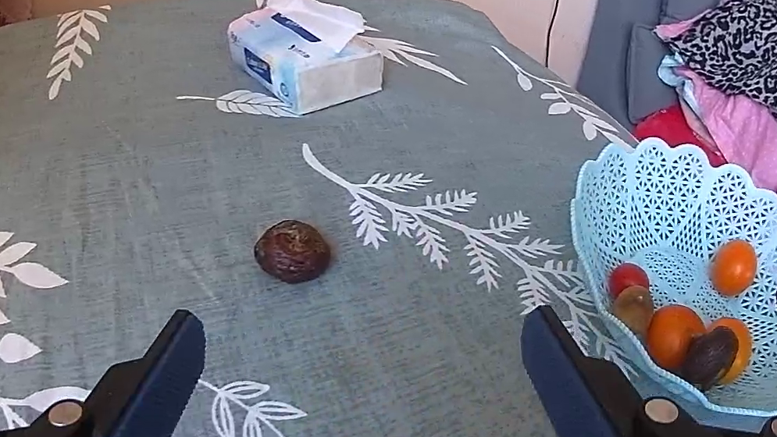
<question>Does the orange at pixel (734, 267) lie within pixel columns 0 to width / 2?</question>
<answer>No</answer>
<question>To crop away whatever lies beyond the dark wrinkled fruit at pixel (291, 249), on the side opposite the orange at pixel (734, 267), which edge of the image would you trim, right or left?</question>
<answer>Left</answer>
